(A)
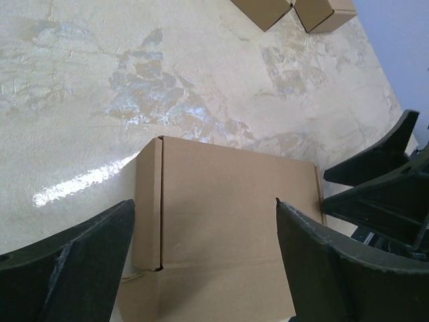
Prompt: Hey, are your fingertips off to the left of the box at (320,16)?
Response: yes

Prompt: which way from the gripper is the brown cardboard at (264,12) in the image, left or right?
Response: right

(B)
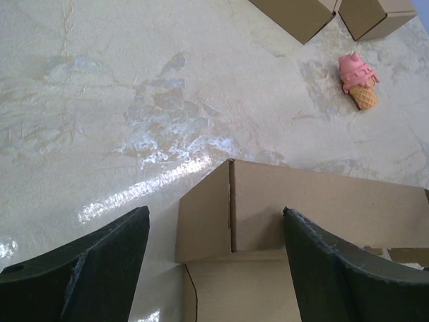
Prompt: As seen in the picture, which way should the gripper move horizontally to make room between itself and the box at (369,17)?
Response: left

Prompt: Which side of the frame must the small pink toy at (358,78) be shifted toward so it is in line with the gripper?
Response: left

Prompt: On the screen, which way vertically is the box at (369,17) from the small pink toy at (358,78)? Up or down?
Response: up

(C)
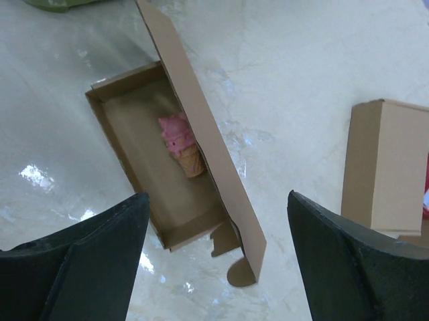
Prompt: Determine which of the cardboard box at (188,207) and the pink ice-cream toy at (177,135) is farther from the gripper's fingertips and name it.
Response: the cardboard box

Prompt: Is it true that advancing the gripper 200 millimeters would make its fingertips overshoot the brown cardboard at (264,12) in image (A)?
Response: no

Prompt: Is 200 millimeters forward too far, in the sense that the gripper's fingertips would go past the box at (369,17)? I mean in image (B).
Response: no

